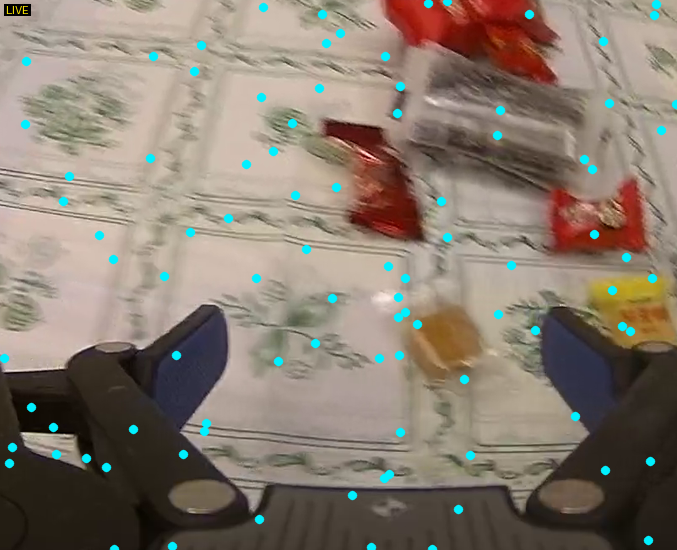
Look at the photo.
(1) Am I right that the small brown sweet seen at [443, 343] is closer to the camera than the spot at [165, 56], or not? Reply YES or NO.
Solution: YES
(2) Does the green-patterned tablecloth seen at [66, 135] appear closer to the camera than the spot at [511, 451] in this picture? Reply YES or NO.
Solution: NO
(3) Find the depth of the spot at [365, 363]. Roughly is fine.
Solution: 21 cm
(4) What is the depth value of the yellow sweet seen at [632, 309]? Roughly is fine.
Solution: 21 cm
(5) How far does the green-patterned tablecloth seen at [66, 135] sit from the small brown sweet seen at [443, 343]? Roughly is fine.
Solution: 17 cm
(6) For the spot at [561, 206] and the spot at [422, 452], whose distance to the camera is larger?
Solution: the spot at [561, 206]
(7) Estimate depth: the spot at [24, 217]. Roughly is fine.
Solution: 22 cm
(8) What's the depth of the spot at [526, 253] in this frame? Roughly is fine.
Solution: 24 cm
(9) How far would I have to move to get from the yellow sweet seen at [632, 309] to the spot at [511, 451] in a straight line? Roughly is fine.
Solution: 7 cm
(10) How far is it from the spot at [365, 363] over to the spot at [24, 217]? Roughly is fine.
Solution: 14 cm
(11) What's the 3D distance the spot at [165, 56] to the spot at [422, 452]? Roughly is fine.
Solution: 21 cm
